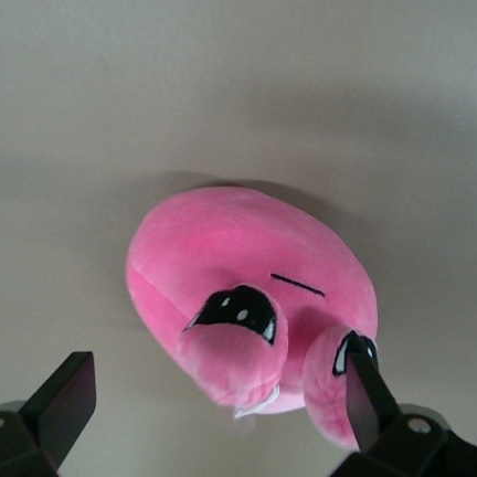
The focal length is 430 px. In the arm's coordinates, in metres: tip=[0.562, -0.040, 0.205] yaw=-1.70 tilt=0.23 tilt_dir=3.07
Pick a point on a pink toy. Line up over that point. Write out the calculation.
Pink toy: at (250, 292)
Spot straight below the gripper: (223, 332)
Gap right in the image ≈ 0.012 m
Gap up in the image ≈ 0.007 m
Image right, in the arm's axes = (cos(yaw), sin(yaw)) = (cos(-1.70), sin(-1.70)) = (-0.129, -0.992)
Image up, in the arm's axes = (-sin(yaw), cos(yaw)) = (0.992, -0.129)
Move = gap right × image right + gap up × image up = 0.012 × (-0.129, -0.992) + 0.007 × (0.992, -0.129) = (0.005, -0.013) m
Target = tip + move = (0.562, -0.040) + (0.005, -0.013) = (0.567, -0.053) m
Length of the move = √(0.005² + (-0.013)²) = 0.014 m
Lined up to begin with (within 0.02 m)? 0.014 < 0.02, so yes
